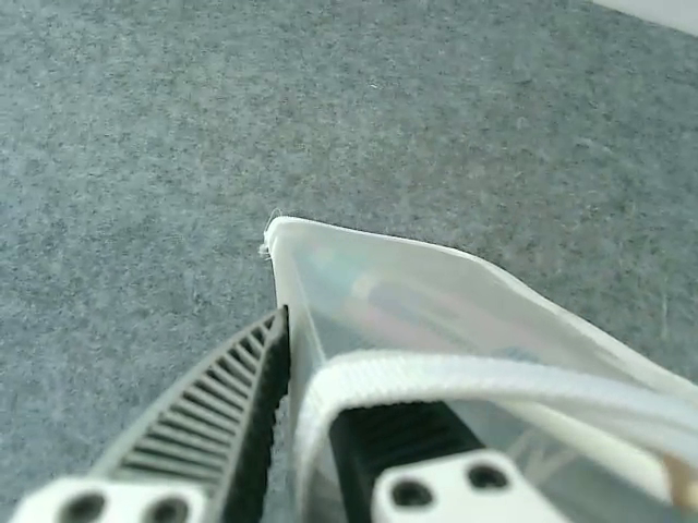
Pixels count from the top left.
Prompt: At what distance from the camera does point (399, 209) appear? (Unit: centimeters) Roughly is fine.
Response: 29 centimeters

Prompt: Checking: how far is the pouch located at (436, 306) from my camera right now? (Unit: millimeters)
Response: 261 millimeters

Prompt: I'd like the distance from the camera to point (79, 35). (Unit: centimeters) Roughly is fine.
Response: 33 centimeters

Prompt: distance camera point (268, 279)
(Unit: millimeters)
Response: 274 millimeters

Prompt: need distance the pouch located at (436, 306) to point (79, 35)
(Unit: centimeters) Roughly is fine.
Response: 30 centimeters

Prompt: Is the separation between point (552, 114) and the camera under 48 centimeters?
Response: Yes

